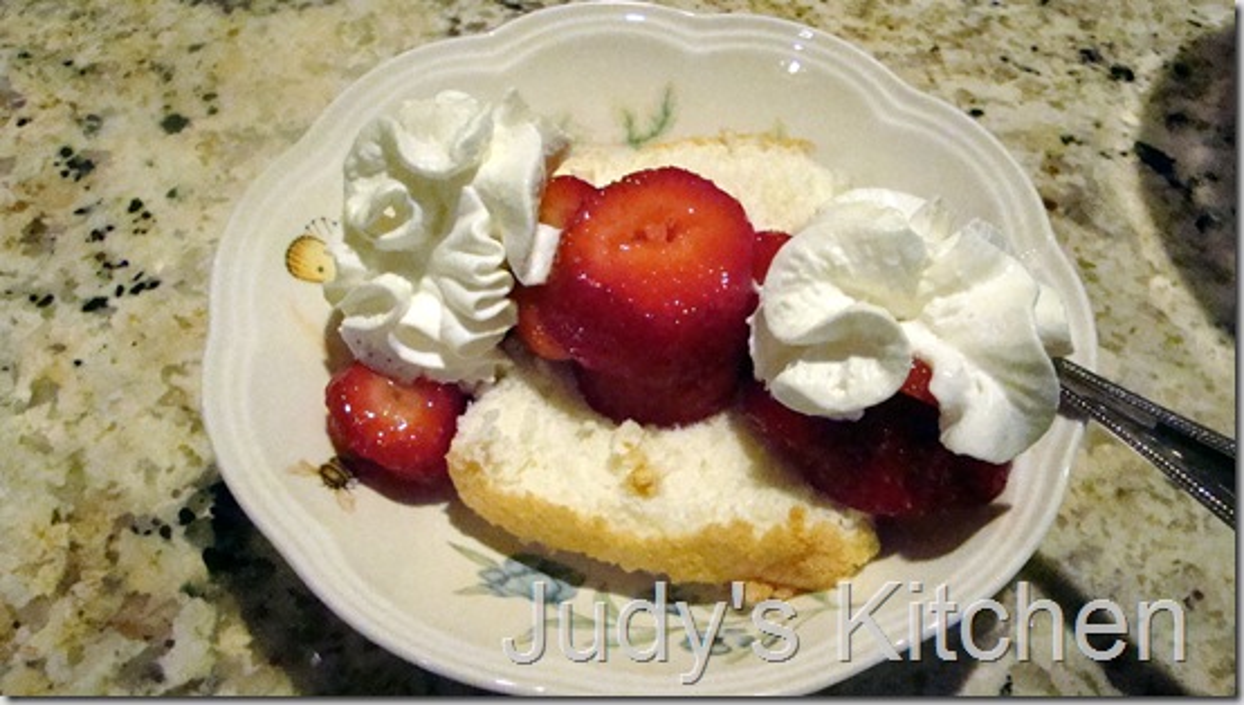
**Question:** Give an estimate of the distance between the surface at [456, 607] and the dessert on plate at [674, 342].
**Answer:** Around 2.4 inches.

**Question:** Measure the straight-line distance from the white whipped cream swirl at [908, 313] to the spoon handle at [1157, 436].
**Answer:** Around 2.2 inches.

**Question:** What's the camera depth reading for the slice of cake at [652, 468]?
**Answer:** Around 12.9 inches.

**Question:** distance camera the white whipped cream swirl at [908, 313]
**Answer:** Around 12.3 inches.

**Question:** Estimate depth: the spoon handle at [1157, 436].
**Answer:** Around 12.9 inches.

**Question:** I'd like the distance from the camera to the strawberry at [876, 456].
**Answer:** Around 12.3 inches.

